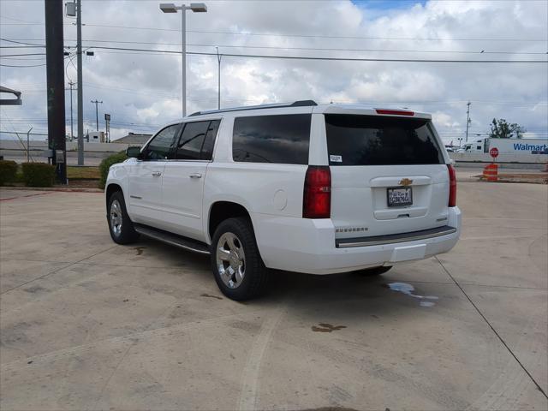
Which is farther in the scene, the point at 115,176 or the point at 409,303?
the point at 115,176

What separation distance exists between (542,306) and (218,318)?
3.39 meters

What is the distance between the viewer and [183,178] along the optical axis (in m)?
5.56

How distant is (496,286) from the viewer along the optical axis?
18.7 feet

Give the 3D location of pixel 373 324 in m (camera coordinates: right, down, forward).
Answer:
(0.92, 1.09, 4.38)

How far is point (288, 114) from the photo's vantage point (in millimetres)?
4402

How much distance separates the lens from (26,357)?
361 cm

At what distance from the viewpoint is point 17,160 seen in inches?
1542

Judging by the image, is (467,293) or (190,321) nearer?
(190,321)

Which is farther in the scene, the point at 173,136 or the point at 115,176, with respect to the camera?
the point at 115,176

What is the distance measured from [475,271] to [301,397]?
4180 millimetres

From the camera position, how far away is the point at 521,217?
11484 mm

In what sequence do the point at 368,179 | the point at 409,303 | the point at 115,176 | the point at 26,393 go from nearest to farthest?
the point at 26,393 → the point at 368,179 → the point at 409,303 → the point at 115,176

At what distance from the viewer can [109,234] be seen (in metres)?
8.23

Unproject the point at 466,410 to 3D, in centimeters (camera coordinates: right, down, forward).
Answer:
(122, 130, 301)

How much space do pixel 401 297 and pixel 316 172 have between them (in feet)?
6.72

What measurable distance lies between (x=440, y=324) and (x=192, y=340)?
229cm

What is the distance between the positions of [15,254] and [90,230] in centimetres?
188

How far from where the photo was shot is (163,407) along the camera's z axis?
2.96 meters

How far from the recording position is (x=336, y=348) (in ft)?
12.6

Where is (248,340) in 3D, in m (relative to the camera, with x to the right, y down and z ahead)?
(-0.21, 1.12, 3.95)

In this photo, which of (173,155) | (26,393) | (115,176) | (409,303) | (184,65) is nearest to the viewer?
(26,393)

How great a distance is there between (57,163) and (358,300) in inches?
580
